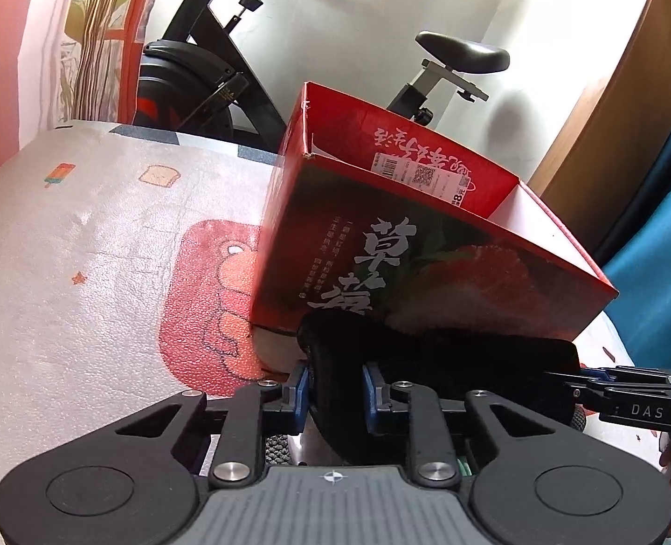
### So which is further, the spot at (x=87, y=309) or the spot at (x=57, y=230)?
the spot at (x=57, y=230)

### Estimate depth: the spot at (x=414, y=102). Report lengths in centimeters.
80.8 centimetres

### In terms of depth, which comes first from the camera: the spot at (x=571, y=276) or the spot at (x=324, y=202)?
the spot at (x=324, y=202)

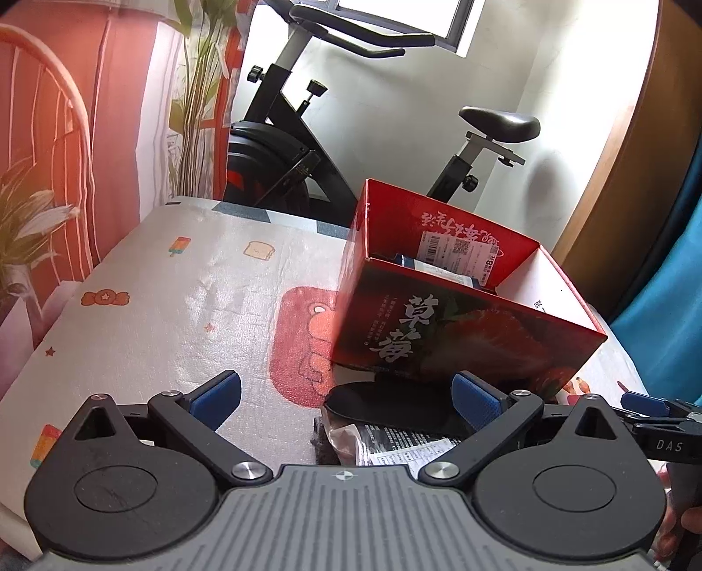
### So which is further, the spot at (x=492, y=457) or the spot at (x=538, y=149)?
the spot at (x=538, y=149)

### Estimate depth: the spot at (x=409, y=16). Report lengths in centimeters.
92.4 centimetres

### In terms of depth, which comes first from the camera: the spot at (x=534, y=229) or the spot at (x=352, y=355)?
the spot at (x=352, y=355)

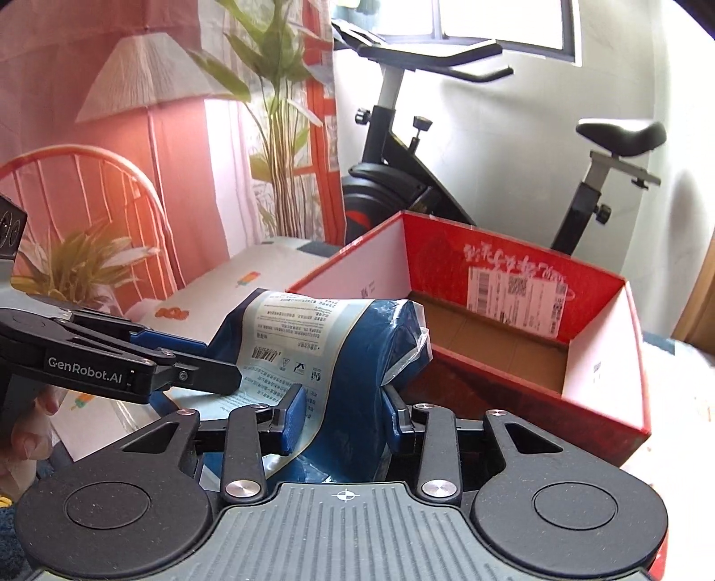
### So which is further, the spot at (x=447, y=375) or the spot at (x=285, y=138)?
the spot at (x=285, y=138)

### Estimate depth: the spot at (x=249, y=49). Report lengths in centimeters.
46.2 centimetres

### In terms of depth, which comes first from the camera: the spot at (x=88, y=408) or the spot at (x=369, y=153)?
the spot at (x=88, y=408)

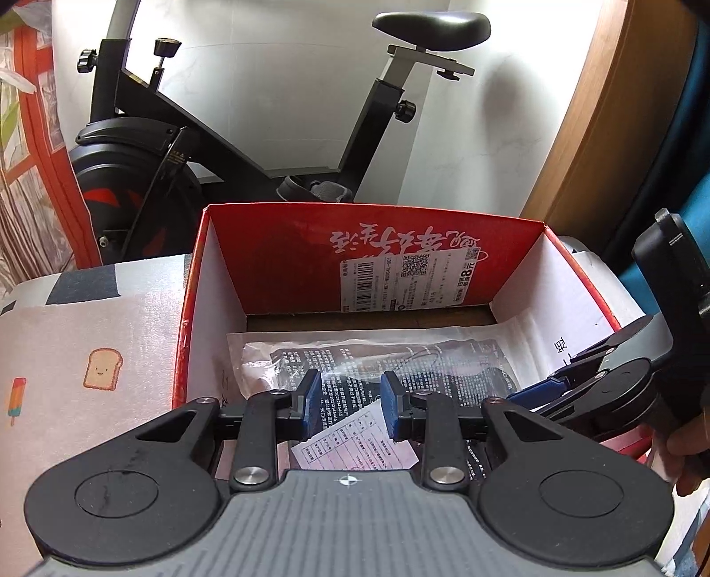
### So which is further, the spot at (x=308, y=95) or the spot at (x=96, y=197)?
the spot at (x=308, y=95)

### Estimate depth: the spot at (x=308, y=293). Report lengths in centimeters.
28.6 centimetres

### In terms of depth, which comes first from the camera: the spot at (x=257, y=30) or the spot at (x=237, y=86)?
the spot at (x=257, y=30)

